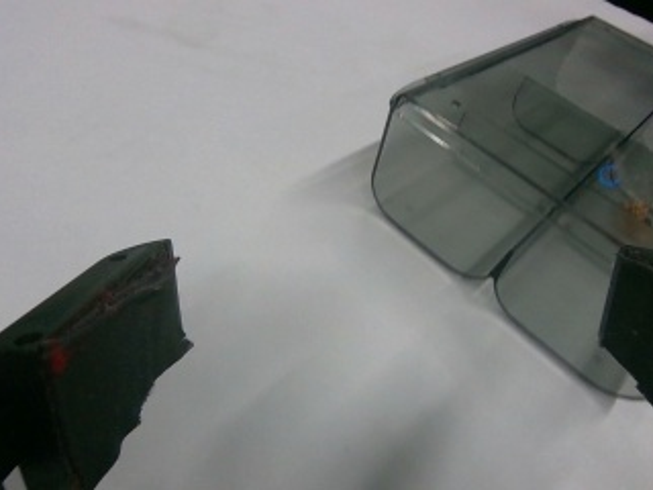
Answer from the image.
Query: Depth reading at the spot at x=503, y=378 in cm? A rough figure will do.
Result: 14 centimetres
Query: i need the depth for the spot at x=27, y=278
Answer in cm. A rough figure will do.
Result: 14 centimetres
Query: So how far away from us is the spot at x=509, y=107 in this picture in cm? A rough figure will do.
Result: 23 centimetres
Query: Could you estimate how much farther the spot at x=625, y=56 is from the camera than the spot at x=125, y=276 in cm? A rough figure will do.
Result: 16 centimetres
